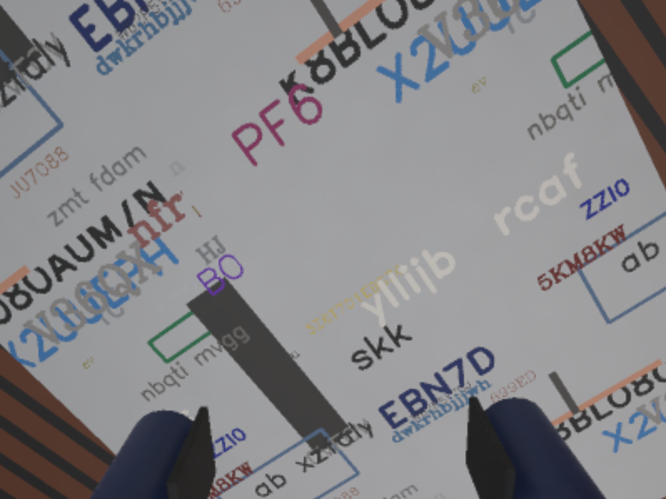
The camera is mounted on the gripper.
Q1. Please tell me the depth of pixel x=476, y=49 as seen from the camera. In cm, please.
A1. Roughly 14.9 cm.

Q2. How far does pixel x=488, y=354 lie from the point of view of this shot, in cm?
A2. Roughly 17.5 cm.

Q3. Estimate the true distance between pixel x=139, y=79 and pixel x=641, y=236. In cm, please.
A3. Roughly 16.7 cm.

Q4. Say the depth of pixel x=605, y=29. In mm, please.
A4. Roughly 149 mm.

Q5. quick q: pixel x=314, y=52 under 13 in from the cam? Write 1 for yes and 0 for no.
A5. 1

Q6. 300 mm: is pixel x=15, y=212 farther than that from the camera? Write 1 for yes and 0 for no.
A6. 0

